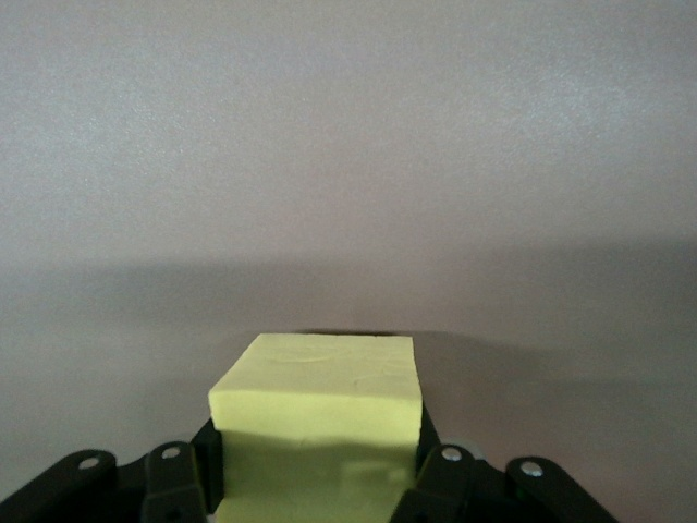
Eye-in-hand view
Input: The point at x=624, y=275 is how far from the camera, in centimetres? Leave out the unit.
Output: 17.8
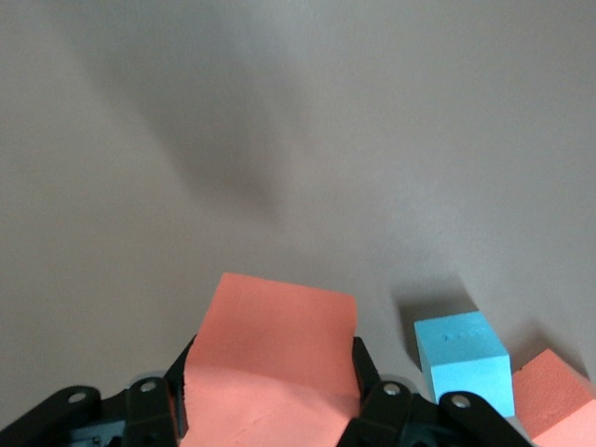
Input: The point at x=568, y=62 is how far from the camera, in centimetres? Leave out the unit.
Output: 25.0
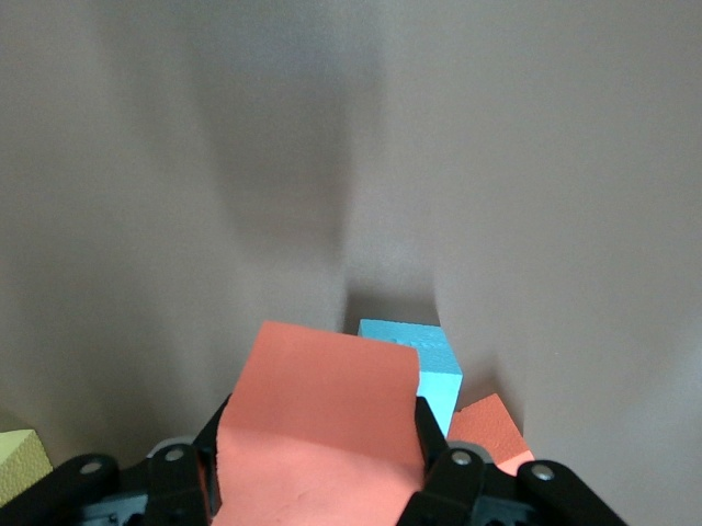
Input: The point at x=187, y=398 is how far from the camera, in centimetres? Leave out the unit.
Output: 31.5
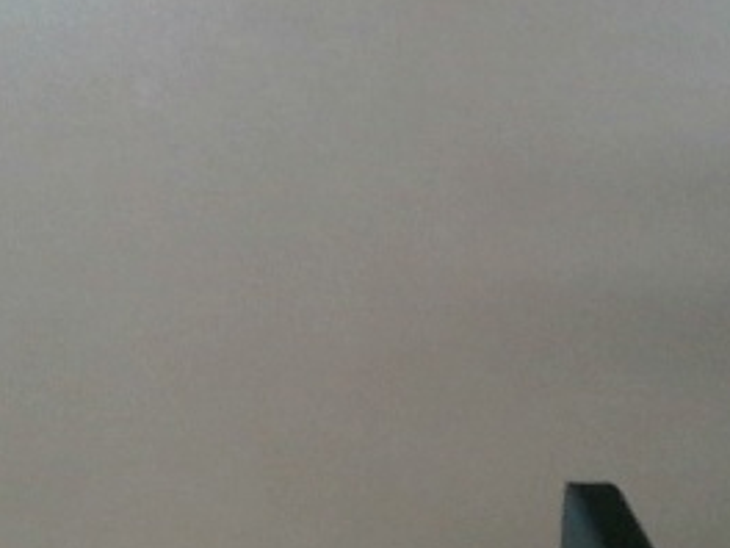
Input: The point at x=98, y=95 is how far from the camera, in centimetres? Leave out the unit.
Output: 62.8
